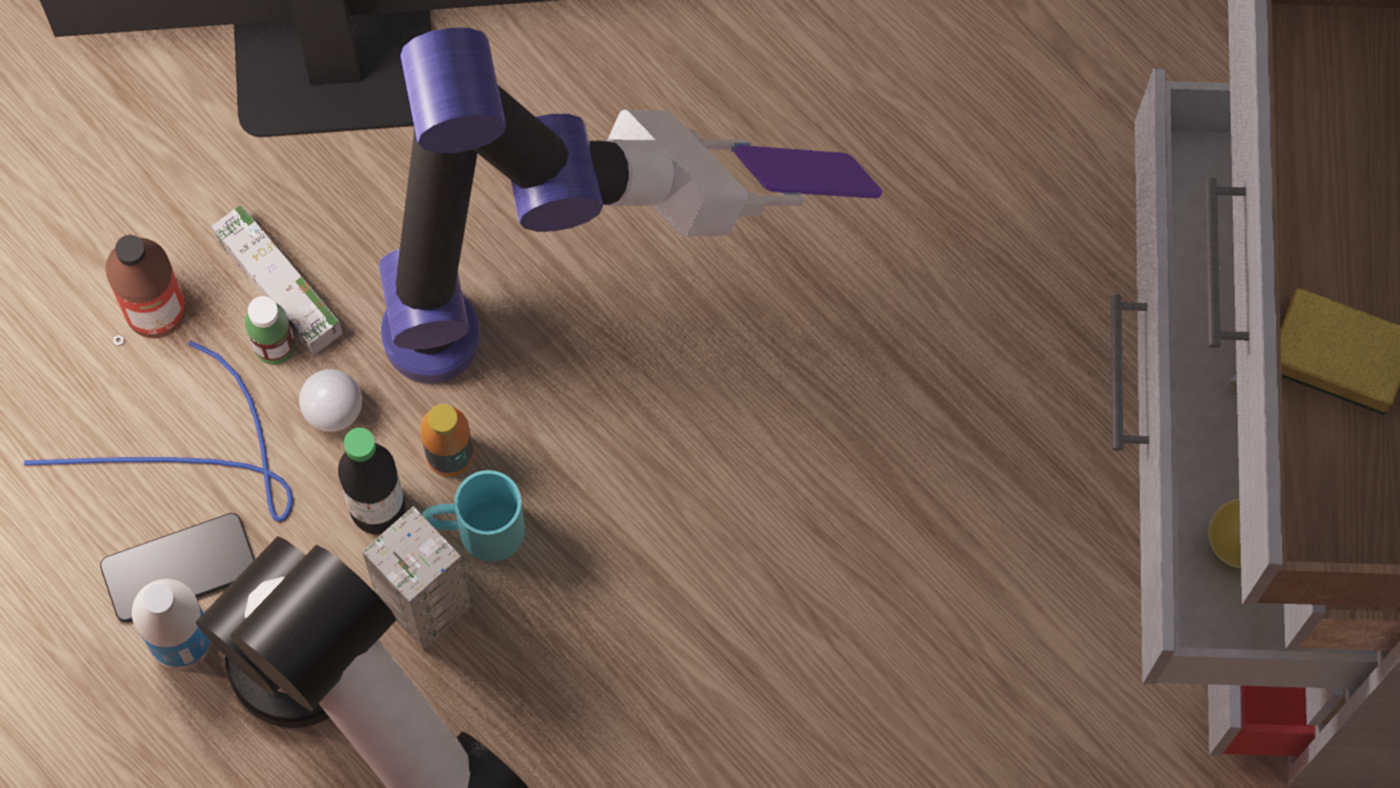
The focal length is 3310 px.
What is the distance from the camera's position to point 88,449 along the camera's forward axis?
3558mm

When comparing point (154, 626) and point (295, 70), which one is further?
point (295, 70)

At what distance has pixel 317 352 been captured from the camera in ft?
11.793

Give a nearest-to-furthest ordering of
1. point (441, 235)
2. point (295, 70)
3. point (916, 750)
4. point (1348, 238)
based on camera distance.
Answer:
point (1348, 238)
point (441, 235)
point (916, 750)
point (295, 70)

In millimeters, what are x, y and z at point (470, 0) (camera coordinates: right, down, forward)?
(-248, -425, 3573)

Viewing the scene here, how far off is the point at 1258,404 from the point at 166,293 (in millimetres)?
1250

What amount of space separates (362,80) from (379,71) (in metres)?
0.022

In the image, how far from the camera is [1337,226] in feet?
9.791

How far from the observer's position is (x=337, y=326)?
11.723 feet

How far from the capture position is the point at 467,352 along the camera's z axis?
3.562 m

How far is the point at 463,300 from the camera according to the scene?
3.474 meters

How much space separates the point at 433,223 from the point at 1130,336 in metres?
0.837

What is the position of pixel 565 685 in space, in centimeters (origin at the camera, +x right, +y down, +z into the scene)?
(-14.1, 30.7, 348.2)

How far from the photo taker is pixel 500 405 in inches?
140.92

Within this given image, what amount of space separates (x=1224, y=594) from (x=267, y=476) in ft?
3.402

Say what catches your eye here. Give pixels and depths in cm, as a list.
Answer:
- phone (808, 172): 337.1 cm

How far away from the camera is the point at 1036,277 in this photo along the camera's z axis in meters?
3.634

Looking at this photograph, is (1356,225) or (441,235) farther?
(441,235)
